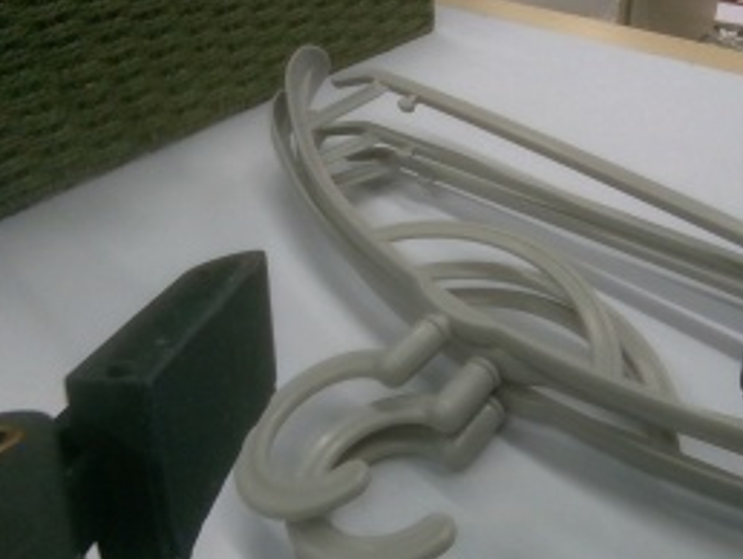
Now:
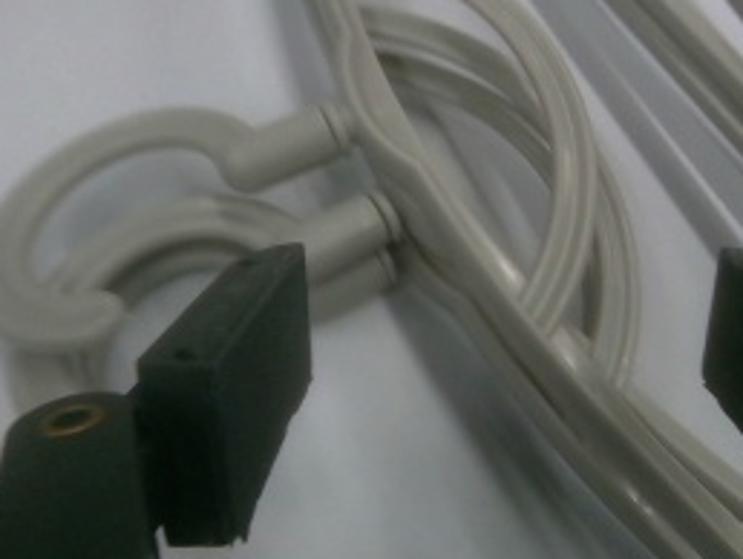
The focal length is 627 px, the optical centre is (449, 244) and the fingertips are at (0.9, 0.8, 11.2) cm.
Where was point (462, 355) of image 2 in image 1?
[568, 450]
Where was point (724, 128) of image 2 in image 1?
[672, 267]
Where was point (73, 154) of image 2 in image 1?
[272, 404]
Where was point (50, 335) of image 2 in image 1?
[318, 500]
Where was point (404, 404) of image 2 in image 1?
[549, 493]
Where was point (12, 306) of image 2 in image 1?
[277, 494]
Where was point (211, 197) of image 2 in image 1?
[370, 403]
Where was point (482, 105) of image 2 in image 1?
[509, 299]
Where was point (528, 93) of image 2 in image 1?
[537, 281]
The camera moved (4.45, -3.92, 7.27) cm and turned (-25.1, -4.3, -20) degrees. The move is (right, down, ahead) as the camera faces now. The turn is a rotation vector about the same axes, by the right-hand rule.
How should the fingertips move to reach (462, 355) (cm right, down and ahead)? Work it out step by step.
Match in image 1: (568, 450)
Lens distortion: small
With the camera's turn undone = (568, 450) rotated by (25.1, 4.3, 20) degrees = (581, 209)
Parallax in y = 209 - 355 = -146 px
Pixels from centre = 209 - 244 = -35 px
Depth = (focal length · move down - pixels from centre · move ahead) / parallax = (627 · (-3.92) - (-35) · 7.27) / (-146) = (-2457.84 - (-254.45)) / (-146) = -2203.39 / (-146) = 15.1 cm
Right of the camera = (x - centre x) · depth / focal length = (462 - 449) · 15.1 / 627 = 0.3 cm
Down from the camera = (y - centre y) · depth / focal length = (355 - 244) · 15.1 / 627 = 2.7 cm
Offset = (right, down, depth) - fingertips = (0.3, 2.7, 15.1) - (0.9, 0.8, 11.2) = (-0.6, 1.9, 3.9) cm
Would closing now pinch that exact spot? no
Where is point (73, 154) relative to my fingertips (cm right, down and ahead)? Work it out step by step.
Match in image 1: (272, 404)
Lens distortion: small
With the camera's turn undone = (272, 404) rotated by (25.1, 4.3, 20) degrees = (325, 68)
Parallax in x = 325 - 73 = 252 px
Pixels from centre = 325 - 449 = -124 px
Depth = (focal length · move right - pixels from centre · move ahead) / parallax = (627 · 4.45 - (-124) · 7.27) / 252 = (2790.15 - (-901.48)) / 252 = 3691.63 / 252 = 14.6 cm
Right of the camera = (x - centre x) · depth / focal length = (73 - 449) · 14.6 / 627 = -8.8 cm
Down from the camera = (y - centre y) · depth / focal length = (154 - 244) · 14.6 / 627 = -2.1 cm
Offset = (right, down, depth) - fingertips = (-8.8, -2.1, 14.6) - (0.9, 0.8, 11.2) = (-9.7, -2.9, 3.4) cm
Would closing now pinch that exact spot? no
